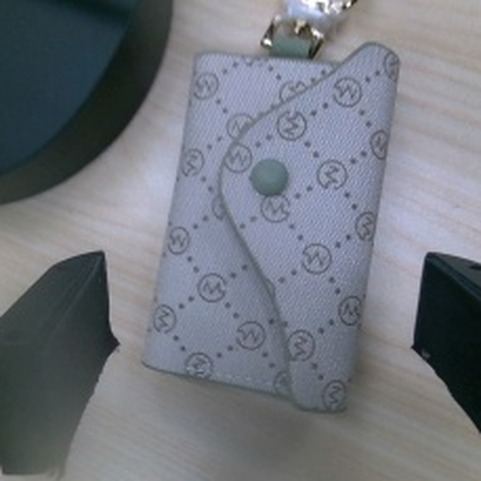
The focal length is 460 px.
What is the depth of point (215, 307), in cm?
13.5
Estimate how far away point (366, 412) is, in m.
0.148
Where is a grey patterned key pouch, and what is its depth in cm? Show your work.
Position in the image: (280, 173)
Edge pixels: (244, 387), (301, 58)
Span in the image = sqrt((301 - 244)^2 + (387 - 58)^2) = 334 px
Physical span: about 9.9 cm
Depth = focal length * physical span / span in the image = 460 * 9.9 / 334 = 13.6 cm
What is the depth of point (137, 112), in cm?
16.2
